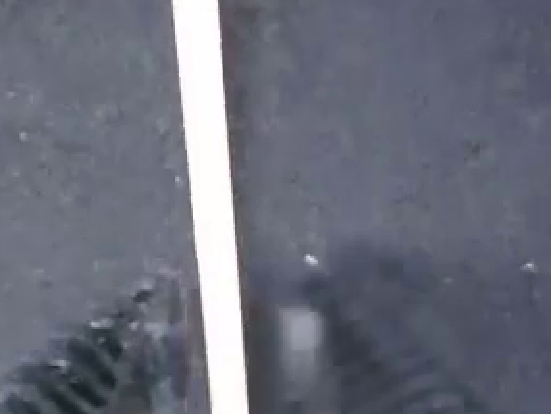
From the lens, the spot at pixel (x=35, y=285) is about 139 millimeters away.
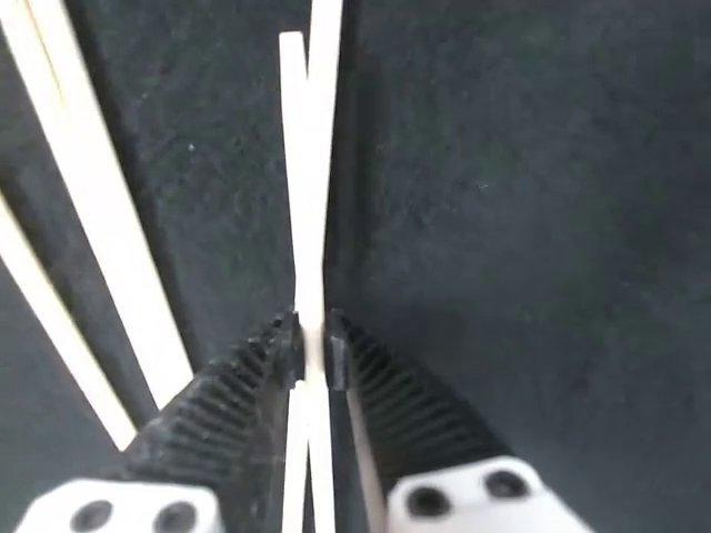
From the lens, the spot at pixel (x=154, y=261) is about 127 millimeters away.
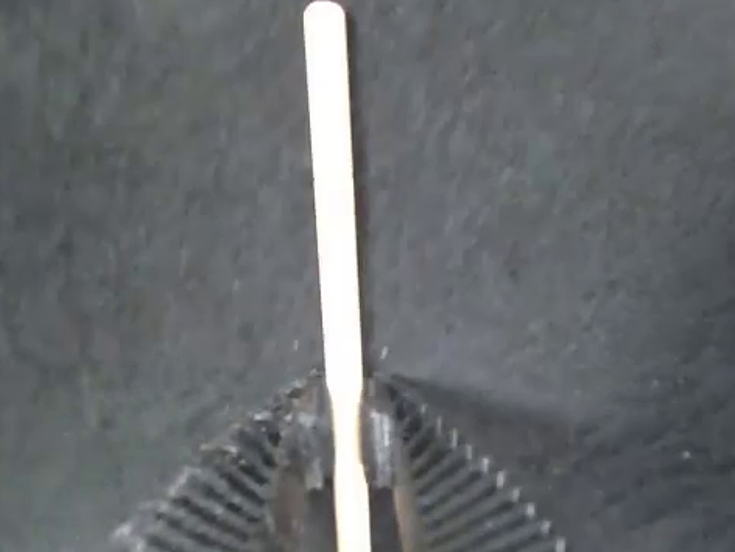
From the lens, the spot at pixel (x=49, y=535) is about 128 millimeters away.
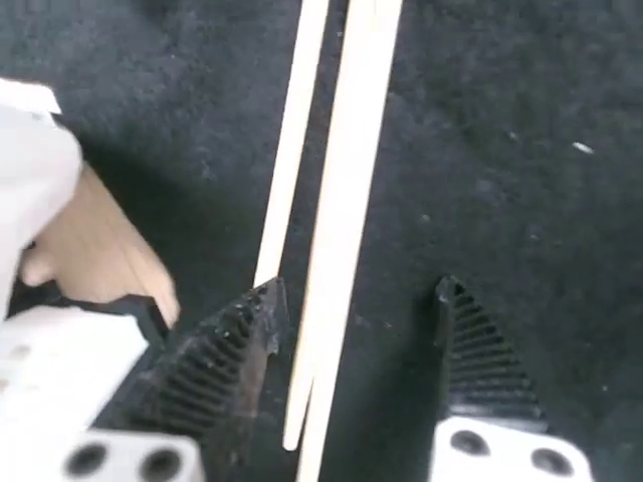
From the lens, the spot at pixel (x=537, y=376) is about 127 millimeters away.
